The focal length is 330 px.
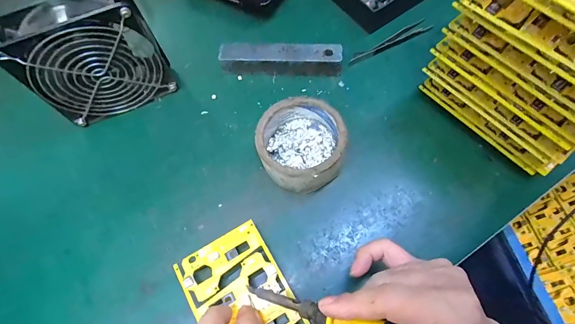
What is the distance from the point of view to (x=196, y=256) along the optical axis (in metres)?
0.302

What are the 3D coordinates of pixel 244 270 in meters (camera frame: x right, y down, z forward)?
(-0.037, 0.095, 0.293)

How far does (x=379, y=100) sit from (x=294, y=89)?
0.099 metres

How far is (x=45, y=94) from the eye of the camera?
0.329 meters

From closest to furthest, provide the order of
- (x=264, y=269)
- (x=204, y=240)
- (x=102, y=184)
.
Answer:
(x=264, y=269), (x=204, y=240), (x=102, y=184)

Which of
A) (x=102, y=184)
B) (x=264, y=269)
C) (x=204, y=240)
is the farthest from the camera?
(x=102, y=184)

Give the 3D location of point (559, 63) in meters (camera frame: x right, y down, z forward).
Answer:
(0.187, -0.067, 0.222)

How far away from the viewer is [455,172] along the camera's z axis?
33.9 centimetres

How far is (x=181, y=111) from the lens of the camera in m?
0.387

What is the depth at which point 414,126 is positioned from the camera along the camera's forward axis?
1.175ft

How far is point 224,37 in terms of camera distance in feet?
1.393

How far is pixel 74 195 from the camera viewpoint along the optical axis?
1.197ft

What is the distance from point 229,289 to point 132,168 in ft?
0.567

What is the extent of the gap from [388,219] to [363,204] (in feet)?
0.090

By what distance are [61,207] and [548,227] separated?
776 millimetres

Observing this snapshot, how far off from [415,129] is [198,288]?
268 millimetres

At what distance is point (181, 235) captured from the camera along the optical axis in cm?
32.9

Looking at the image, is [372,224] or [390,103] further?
[390,103]

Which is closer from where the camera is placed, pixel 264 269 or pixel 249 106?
pixel 264 269

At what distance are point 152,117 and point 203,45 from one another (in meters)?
0.113

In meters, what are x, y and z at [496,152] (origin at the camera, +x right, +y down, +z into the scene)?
(0.212, -0.010, 0.329)

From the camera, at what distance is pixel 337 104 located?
0.379m

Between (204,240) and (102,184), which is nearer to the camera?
(204,240)
